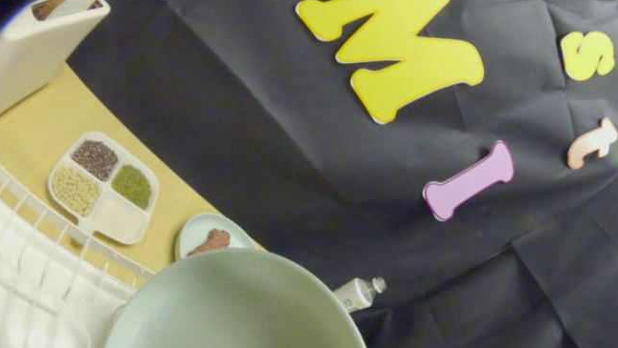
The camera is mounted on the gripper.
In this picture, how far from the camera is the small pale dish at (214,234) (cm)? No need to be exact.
Depth: 53 cm.

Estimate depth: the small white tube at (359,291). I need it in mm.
I'd say 487 mm.

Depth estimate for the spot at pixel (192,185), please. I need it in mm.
The spot at pixel (192,185) sits about 648 mm away.

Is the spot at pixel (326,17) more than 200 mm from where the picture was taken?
yes

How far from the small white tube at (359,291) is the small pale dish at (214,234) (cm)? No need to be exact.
Best guess: 28 cm.

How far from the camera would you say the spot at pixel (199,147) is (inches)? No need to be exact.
I'd say 24 in.

